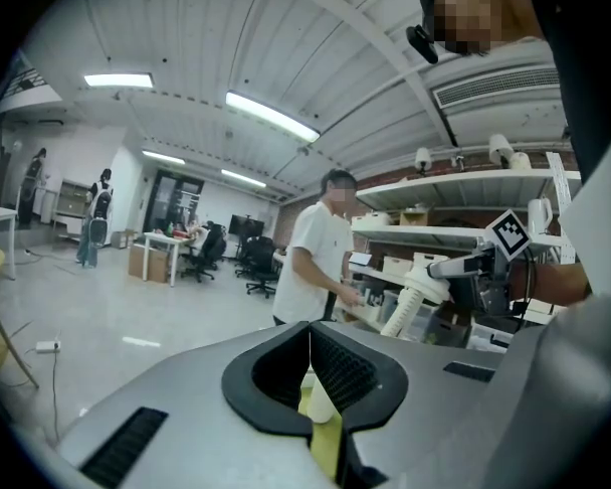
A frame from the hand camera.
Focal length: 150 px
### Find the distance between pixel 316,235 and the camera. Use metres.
0.678m

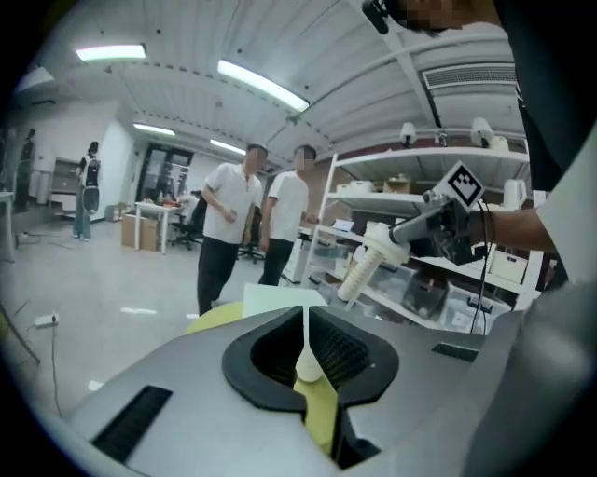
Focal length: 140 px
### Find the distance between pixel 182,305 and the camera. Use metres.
1.057m

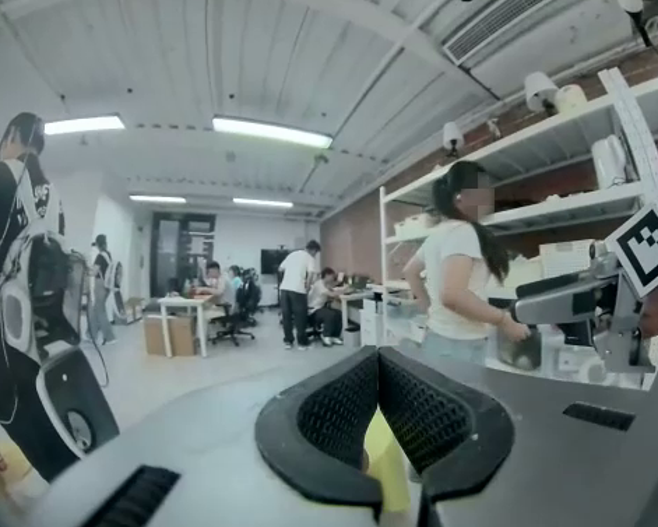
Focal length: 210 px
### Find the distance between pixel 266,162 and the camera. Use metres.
3.316m

